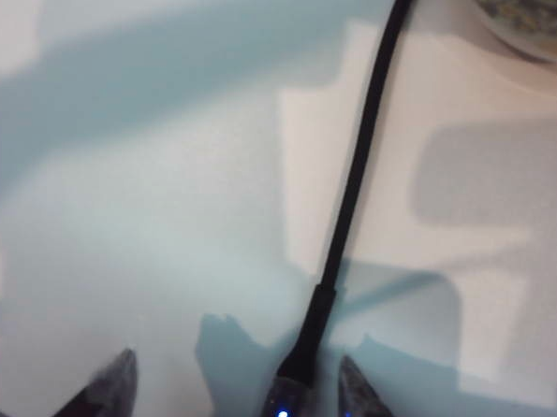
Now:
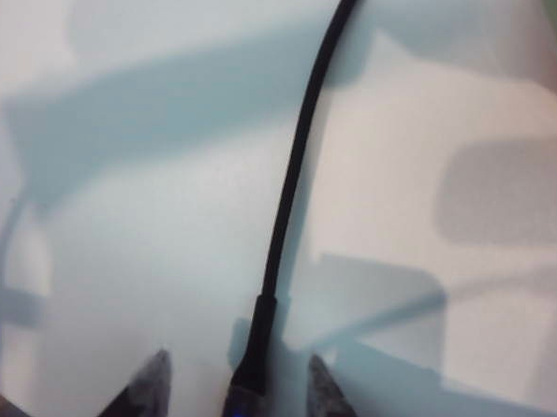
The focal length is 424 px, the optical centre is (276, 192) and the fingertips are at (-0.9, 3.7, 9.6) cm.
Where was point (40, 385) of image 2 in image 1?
out of view
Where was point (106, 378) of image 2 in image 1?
[66, 374]
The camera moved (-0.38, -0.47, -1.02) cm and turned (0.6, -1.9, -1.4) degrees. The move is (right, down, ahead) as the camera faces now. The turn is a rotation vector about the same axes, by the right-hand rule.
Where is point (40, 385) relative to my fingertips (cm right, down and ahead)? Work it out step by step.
Match in image 1: out of view, so can't triangulate
Estimated depth ≈ 14.1 cm
Right of the camera = (x - centre x) * depth / focal length = (40 - 276) * 14.1 / 424 = -7.8 cm
Down from the camera = (y - centre y) * depth / focal length = (385 - 192) * 14.1 / 424 = 6.4 cm
From the fingertips = (right, down, depth) - fingertips = (-7.8, 6.4, 14.1) - (-0.9, 3.7, 9.6) = (-6.9, 2.7, 4.5) cm
Between the fingers? no
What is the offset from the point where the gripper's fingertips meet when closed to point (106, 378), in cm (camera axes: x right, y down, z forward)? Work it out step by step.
Match in image 1: (66, 374)
Lens distortion: small
Corrected for the turn = (66, 374) rotated by (-0.6, 1.9, 1.4) degrees = (78, 371)
Shift in x = 78 - 106 = -28 px
Pixels from centre = 78 - 276 = -198 px
Depth = (focal length * move right - pixels from centre * move ahead) / shift = (424 * (-0.38) - (-198) * (-1.02)) / (-28) = (-161.12 - 201.96) / (-28) = -363.08 / (-28) = 13.0 cm
Right of the camera = (x - centre x) * depth / focal length = (106 - 276) * 13.0 / 424 = -5.2 cm
Down from the camera = (y - centre y) * depth / focal length = (378 - 192) * 13.0 / 424 = 5.7 cm
From the fingertips = (right, down, depth) - fingertips = (-5.2, 5.7, 13.0) - (-0.9, 3.7, 9.6) = (-4.3, 2.0, 3.4) cm
Between the fingers? no
